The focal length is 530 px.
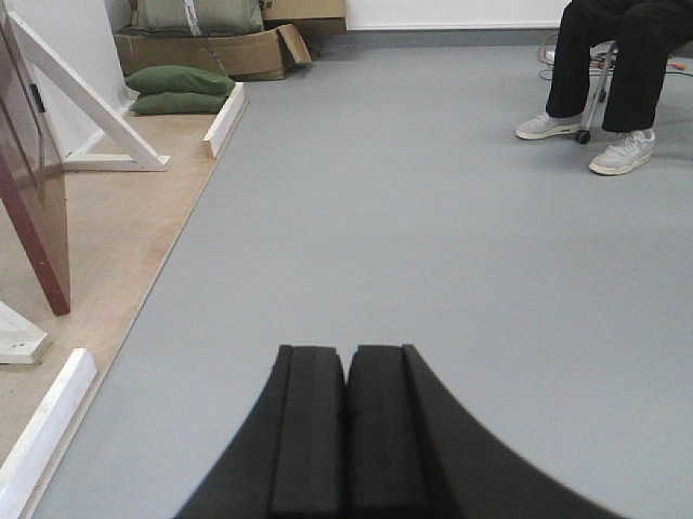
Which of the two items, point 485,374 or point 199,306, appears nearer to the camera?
point 485,374

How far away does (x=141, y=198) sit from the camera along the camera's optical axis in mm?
1929

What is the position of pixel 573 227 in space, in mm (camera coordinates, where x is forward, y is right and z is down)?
(1744, 731, -47)

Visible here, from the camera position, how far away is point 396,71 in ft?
9.883

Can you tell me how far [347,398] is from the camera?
4.89 inches

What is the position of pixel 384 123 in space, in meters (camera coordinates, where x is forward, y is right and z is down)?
(2.447, 0.176, -0.540)

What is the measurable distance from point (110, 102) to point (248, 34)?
2.580 ft

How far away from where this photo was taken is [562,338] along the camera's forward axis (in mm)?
1346

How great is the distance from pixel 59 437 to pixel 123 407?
136 millimetres

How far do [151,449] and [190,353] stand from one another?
0.875ft

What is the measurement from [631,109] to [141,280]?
173.8 centimetres

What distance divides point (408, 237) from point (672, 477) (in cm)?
93.0

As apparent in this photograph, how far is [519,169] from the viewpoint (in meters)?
2.075

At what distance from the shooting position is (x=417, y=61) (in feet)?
10.309

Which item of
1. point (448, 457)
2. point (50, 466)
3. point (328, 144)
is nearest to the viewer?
point (448, 457)

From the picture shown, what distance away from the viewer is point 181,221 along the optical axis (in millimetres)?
1807

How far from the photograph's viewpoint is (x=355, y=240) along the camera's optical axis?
1717 mm

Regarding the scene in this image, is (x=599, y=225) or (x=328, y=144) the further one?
(x=328, y=144)

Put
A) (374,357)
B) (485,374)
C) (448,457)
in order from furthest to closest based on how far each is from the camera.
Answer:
(485,374)
(374,357)
(448,457)

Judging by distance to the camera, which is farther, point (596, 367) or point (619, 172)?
point (619, 172)

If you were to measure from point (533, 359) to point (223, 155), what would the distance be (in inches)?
58.06

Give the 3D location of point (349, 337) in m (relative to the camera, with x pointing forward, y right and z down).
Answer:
(1.368, 0.008, 0.244)

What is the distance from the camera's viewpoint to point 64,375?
1169 mm
